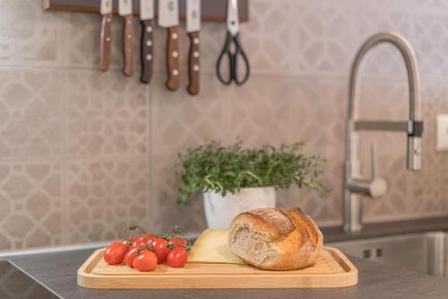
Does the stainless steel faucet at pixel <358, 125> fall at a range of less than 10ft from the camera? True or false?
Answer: True.
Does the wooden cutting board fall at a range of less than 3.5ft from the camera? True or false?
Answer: False.
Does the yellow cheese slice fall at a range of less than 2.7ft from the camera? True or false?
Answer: False.
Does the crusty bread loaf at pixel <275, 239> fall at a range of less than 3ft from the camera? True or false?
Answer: False.
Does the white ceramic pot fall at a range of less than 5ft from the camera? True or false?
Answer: False.
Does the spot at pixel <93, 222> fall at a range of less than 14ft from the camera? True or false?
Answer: True.
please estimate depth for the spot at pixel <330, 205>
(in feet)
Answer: 7.9
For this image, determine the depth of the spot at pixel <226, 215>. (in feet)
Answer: 6.7
